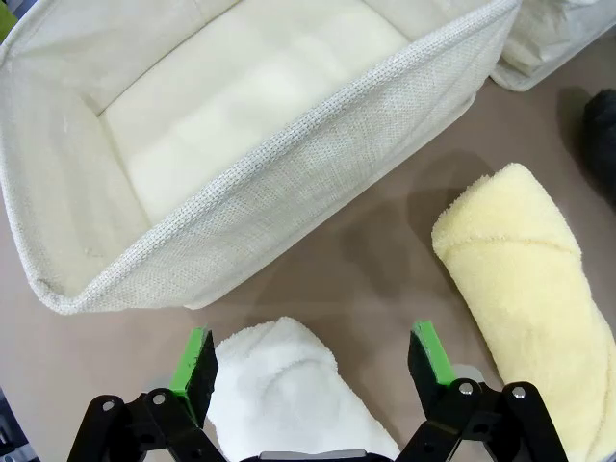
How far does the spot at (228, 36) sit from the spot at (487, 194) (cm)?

25.4

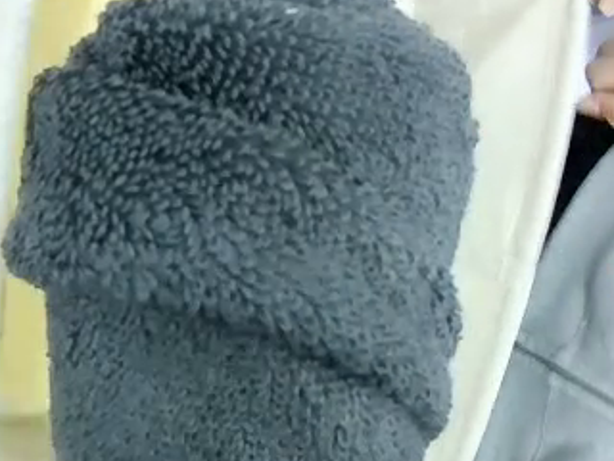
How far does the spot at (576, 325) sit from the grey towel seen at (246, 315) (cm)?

46.9

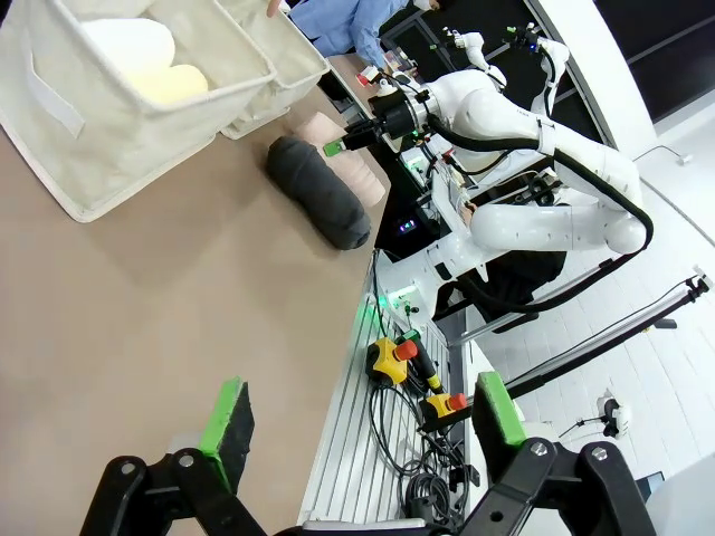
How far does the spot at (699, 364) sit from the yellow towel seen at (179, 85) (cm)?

251.8

